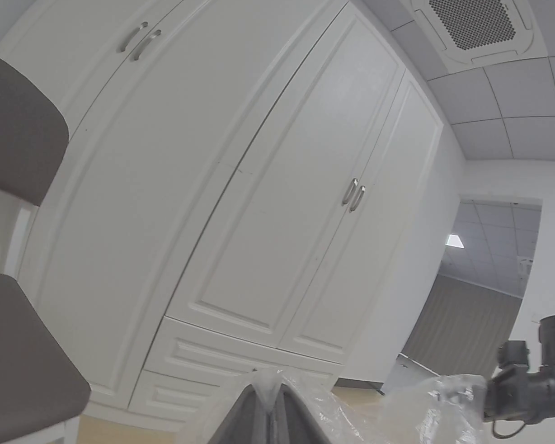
the spot at 139,108 distance to camera:
50.2 centimetres.
the spot at 233,341 distance to camera:
64.6 centimetres.
estimated depth of the spot at 387,335:
194.6 centimetres.
the spot at 94,366 depth (from camera):
45.5 centimetres.
est. distance the spot at 233,341 to the spot at 387,335:
189.7 centimetres.
